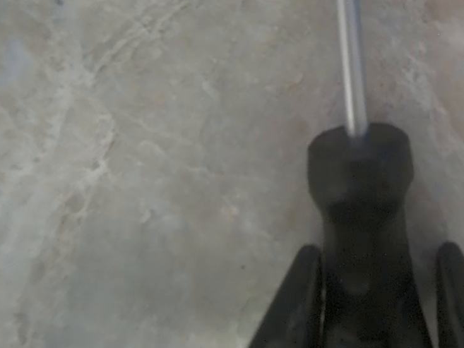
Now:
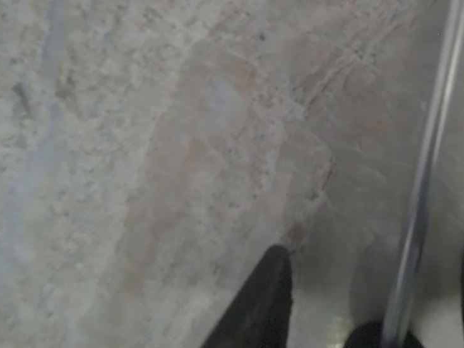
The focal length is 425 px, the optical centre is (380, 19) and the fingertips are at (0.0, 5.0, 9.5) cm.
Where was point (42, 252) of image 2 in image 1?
out of view
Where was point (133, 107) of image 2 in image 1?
out of view
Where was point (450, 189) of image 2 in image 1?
[226, 172]
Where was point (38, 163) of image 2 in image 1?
out of view
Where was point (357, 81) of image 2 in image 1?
[144, 54]
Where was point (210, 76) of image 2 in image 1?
[6, 34]
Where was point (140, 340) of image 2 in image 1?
out of view
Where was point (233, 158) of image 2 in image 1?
[20, 119]
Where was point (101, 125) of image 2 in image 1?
out of view
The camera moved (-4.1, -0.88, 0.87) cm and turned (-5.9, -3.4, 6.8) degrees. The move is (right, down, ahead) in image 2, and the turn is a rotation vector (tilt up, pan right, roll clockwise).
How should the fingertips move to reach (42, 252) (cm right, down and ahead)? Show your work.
In image 1: out of view, so can't triangulate
Depth by eye ≈ 10.4 cm
Right of the camera ≈ -8.3 cm
Down from the camera ≈ 5.4 cm
Offset = (right, down, depth) - fingertips = (-8.3, 5.4, 10.4) - (0.0, 5.0, 9.5) = (-8.3, 0.4, 0.9) cm
Would the fingertips close on that exact spot? no
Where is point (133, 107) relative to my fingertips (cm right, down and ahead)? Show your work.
In image 1: out of view, so can't triangulate
Depth by eye ≈ 9.4 cm
Right of the camera ≈ -5.5 cm
Down from the camera ≈ 1.8 cm
Offset = (right, down, depth) - fingertips = (-5.5, 1.8, 9.4) - (0.0, 5.0, 9.5) = (-5.5, -3.2, -0.1) cm
Would the fingertips close on that exact spot? no
